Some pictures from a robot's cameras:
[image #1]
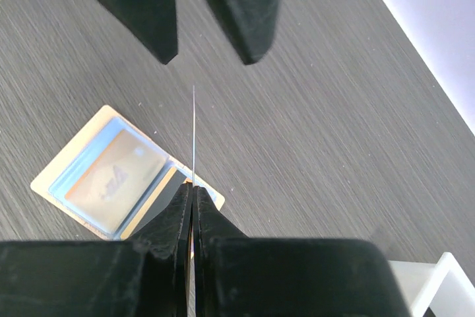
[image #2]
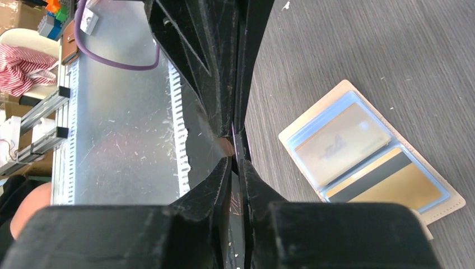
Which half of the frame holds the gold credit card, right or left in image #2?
right
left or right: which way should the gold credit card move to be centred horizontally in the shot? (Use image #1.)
right
